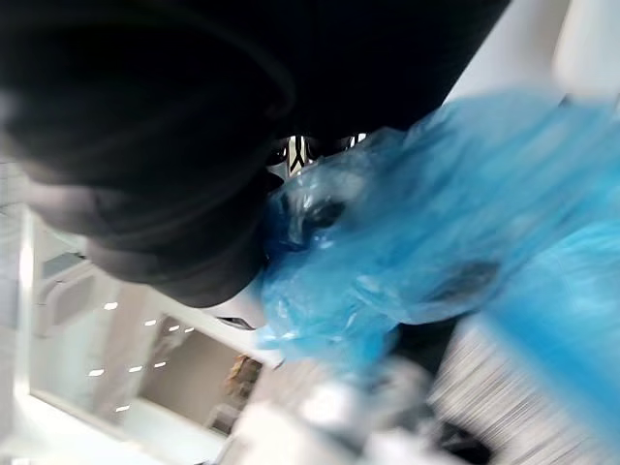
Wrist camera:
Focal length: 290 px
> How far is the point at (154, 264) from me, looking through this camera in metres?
0.068 m.
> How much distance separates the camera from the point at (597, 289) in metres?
0.100 m.
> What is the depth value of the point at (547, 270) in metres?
0.098 m.
